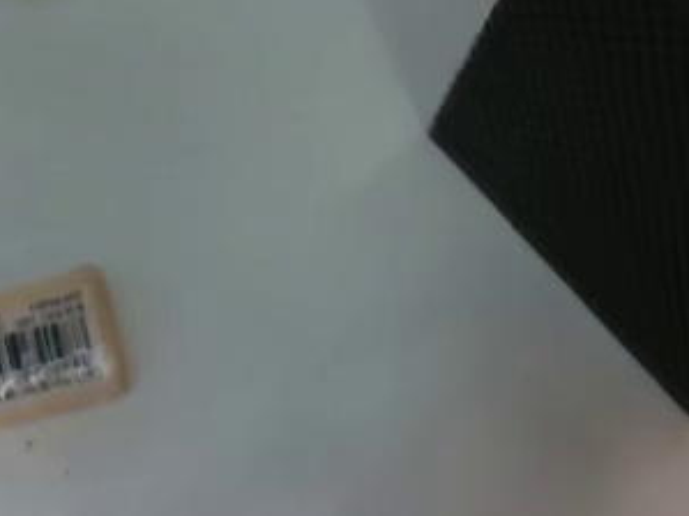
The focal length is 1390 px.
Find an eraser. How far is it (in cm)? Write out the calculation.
Location: (24, 353)
Endpoints: (9, 292), (43, 416)
Apparent size = sqrt((43 - 9)**2 + (416 - 292)**2) = 129 px
Physical size ~ 2.3 cm
Depth = focal length * physical size / apparent size = 1390 * 2.3 / 129 = 24.8 cm
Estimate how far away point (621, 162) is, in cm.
20.4
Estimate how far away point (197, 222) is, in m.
0.260
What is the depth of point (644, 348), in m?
0.247
